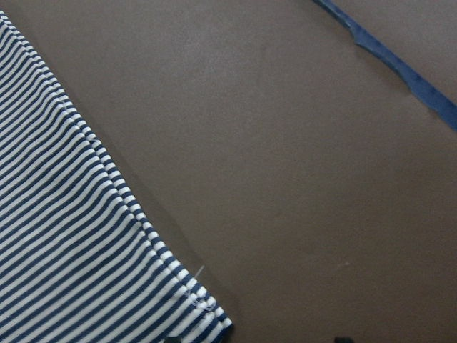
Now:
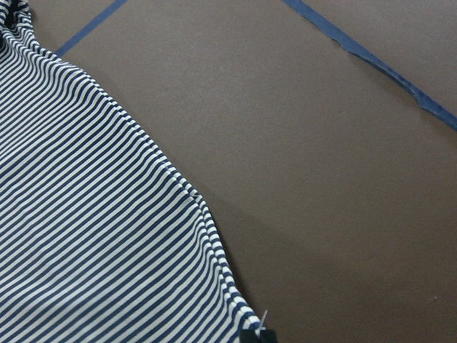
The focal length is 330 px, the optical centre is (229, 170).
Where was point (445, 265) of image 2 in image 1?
[363, 226]
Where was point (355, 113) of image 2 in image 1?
[282, 50]
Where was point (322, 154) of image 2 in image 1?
[239, 96]
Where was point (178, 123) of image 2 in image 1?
[87, 60]
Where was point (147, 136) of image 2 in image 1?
[50, 73]
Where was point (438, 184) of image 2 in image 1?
[365, 132]
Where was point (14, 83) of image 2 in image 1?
out of view
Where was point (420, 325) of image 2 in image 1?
[325, 295]
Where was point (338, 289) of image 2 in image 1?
[238, 250]
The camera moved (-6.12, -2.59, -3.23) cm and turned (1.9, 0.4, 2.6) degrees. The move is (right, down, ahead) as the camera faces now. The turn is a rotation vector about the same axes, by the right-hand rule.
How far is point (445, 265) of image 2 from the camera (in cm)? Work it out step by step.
In image 1: (363, 226)
Lens distortion: small
Corrected for the turn = (363, 226) rotated by (-1.9, -0.4, -2.6) degrees = (364, 231)
Disparity in x = 364 − 445 = -81 px
Pixels from centre = 364 − 229 = 135 px
Depth = (focal length × move right − pixels from centre × move ahead) ÷ disparity = (330 × (-6.12) − 135 × (-3.23)) ÷ (-81) = (-2019.6 − (-436.05)) ÷ (-81) = -1583.55 ÷ (-81) = 19.6 cm
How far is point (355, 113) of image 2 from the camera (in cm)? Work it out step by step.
In image 1: (282, 50)
Lens distortion: small
Corrected for the turn = (282, 50) rotated by (-1.9, -0.4, -2.6) degrees = (274, 60)
Disparity in x = 274 − 355 = -81 px
Pixels from centre = 274 − 229 = 45 px
Depth = (focal length × move right − pixels from centre × move ahead) ÷ disparity = (330 × (-6.12) − 45 × (-3.23)) ÷ (-81) = (-2019.6 − (-145.35)) ÷ (-81) = -1874.25 ÷ (-81) = 23.1 cm
